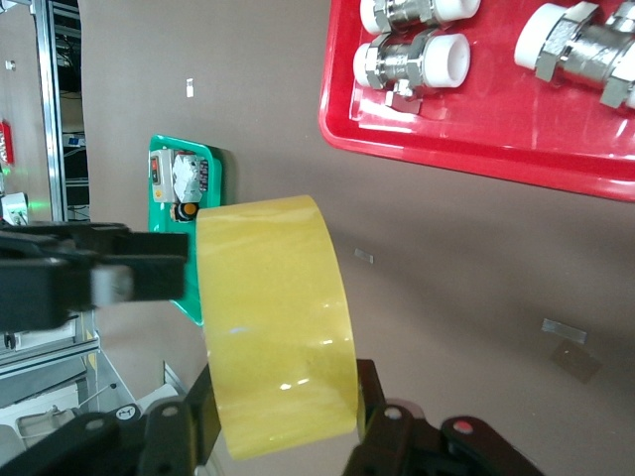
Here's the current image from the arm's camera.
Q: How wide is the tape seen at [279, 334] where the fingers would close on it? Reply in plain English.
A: 4.4 centimeters wide.
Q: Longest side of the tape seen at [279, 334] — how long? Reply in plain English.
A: It's 8.7 centimeters long.
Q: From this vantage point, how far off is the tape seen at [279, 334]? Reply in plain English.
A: About 11.9 centimeters from the camera.
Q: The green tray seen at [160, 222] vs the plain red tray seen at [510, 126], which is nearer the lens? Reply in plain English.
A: Looks like the plain red tray.
